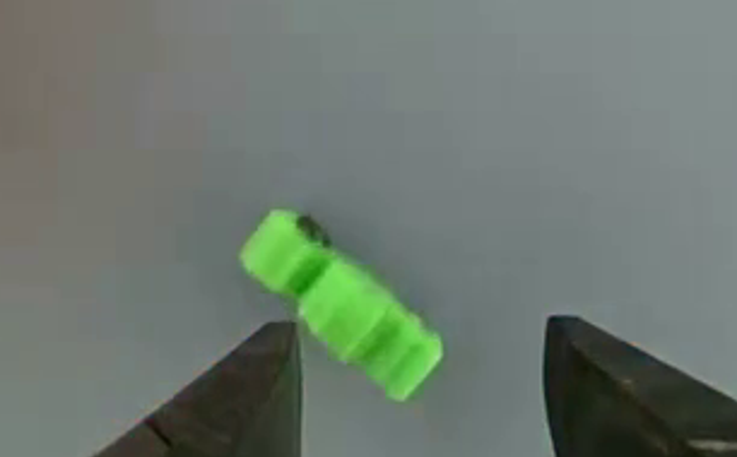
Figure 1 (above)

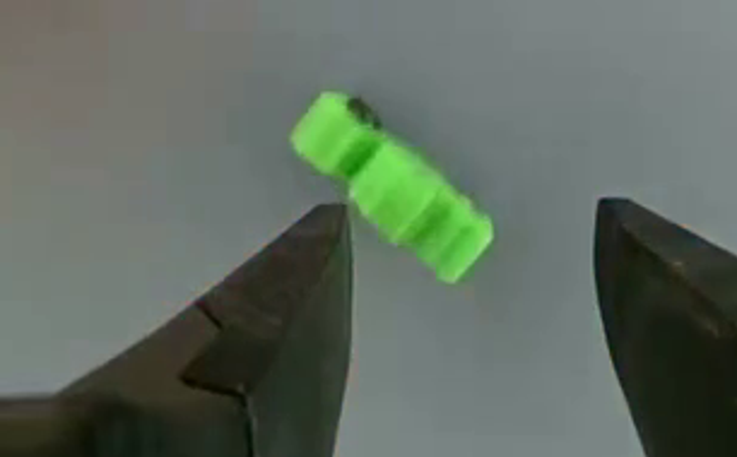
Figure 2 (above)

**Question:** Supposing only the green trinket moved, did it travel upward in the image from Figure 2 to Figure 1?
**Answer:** No.

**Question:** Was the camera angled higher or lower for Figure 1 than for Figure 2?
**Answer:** Higher.

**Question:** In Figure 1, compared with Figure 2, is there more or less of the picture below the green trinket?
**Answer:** Less.

